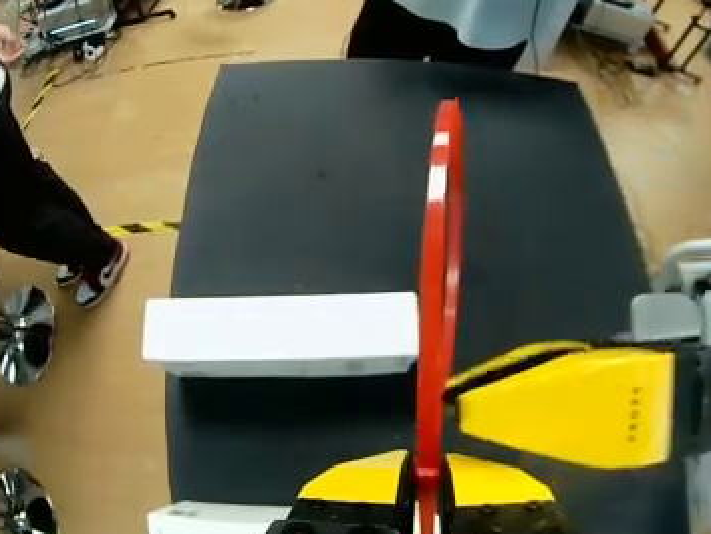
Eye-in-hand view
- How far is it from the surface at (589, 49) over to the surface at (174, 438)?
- 2.6 metres
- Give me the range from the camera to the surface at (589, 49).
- 1.9 metres
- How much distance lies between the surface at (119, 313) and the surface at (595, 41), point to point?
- 2.7 metres
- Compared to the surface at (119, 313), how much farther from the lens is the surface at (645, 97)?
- 0.5 metres
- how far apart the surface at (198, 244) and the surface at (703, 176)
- 2.3 metres
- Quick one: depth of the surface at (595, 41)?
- 2.0 metres
